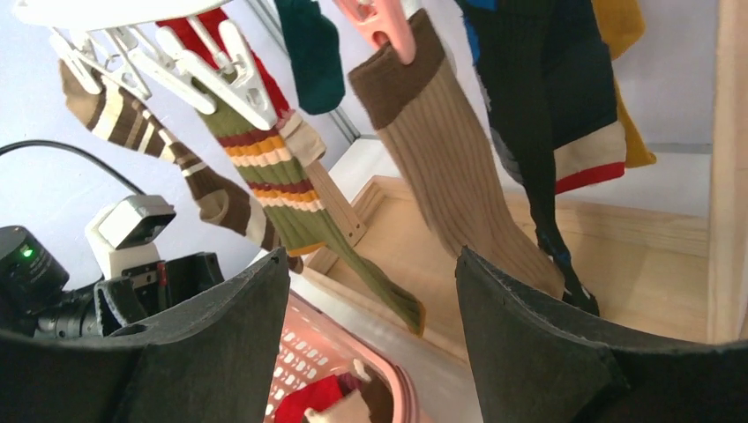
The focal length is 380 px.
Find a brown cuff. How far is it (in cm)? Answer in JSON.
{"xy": [399, 86], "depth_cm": 18.4}
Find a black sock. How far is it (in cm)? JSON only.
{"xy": [529, 106], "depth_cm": 26.0}
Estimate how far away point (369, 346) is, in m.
0.334
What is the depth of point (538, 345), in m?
0.075
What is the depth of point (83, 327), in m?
0.286
